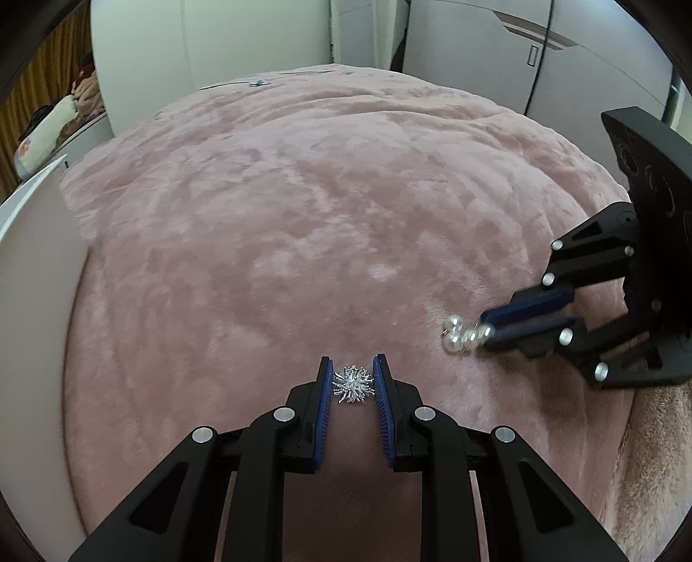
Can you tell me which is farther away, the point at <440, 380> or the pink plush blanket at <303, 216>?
The pink plush blanket at <303, 216>.
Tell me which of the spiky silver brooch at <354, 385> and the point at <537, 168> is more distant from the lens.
The point at <537, 168>.
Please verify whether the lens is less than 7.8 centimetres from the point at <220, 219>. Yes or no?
No.
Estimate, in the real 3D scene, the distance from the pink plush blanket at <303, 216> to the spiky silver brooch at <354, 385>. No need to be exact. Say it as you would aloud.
Twelve centimetres.
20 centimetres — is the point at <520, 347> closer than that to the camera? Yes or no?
Yes.
